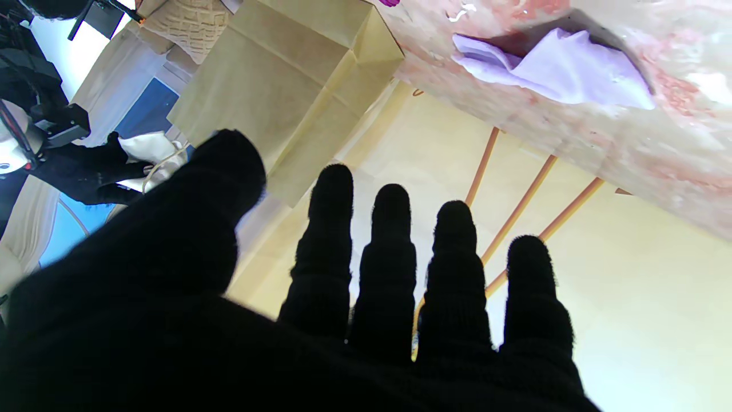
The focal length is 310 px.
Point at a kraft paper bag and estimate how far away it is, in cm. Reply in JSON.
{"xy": [303, 60], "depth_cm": 37.8}
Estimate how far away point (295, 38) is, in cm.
38.9
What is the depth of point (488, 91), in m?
0.384
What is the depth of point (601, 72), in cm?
19.5
